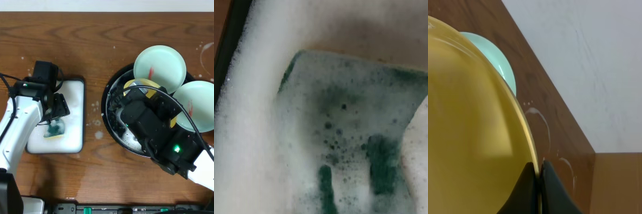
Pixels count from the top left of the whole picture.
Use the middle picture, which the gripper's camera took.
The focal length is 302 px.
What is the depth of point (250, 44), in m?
0.168
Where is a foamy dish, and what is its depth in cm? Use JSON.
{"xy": [215, 105], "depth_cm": 18.0}
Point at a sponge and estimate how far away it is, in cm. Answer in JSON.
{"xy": [350, 193], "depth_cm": 16.5}
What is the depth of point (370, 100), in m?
0.153
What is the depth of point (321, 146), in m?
0.159
